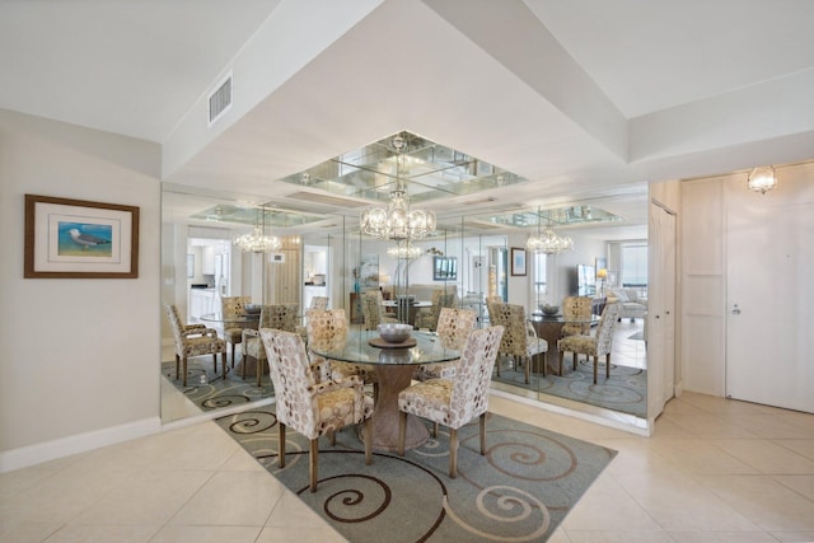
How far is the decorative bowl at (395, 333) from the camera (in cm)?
313.7
